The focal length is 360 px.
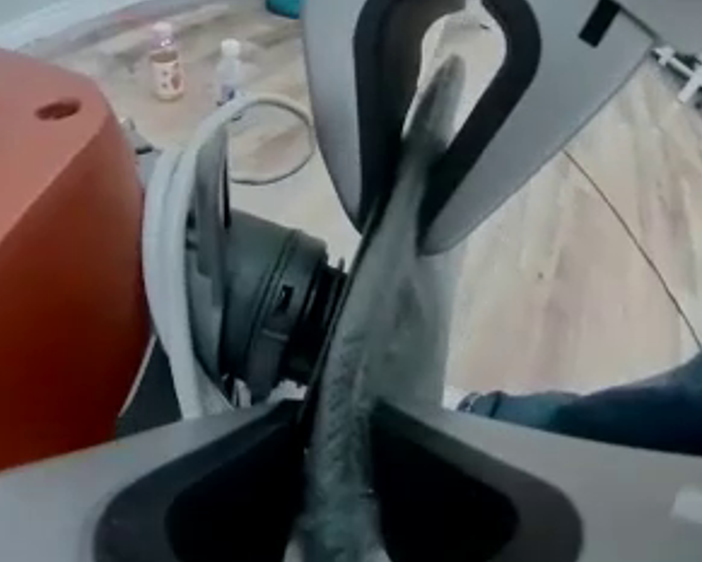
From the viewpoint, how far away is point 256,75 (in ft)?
2.660

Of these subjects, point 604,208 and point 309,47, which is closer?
point 309,47

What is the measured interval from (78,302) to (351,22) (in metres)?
0.125

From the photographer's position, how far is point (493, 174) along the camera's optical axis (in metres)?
0.117

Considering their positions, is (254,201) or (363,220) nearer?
(363,220)

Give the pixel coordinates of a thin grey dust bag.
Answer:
[367, 411]

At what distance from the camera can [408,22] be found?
0.377ft

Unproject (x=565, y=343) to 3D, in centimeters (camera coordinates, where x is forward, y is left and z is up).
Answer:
(63.1, -39.5, -12.4)

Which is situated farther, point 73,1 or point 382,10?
point 73,1

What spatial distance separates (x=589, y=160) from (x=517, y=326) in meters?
0.741

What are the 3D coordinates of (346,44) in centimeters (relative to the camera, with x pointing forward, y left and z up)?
(10.6, 0.1, 7.9)

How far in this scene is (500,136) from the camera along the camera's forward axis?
11.1 centimetres

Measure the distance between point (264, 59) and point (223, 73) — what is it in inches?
12.77

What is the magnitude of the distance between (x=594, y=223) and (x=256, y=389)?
987mm

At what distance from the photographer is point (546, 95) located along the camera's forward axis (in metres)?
0.102

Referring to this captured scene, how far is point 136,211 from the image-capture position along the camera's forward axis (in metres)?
0.093

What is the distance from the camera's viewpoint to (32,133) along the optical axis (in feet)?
0.269

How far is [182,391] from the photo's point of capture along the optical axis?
0.095 meters
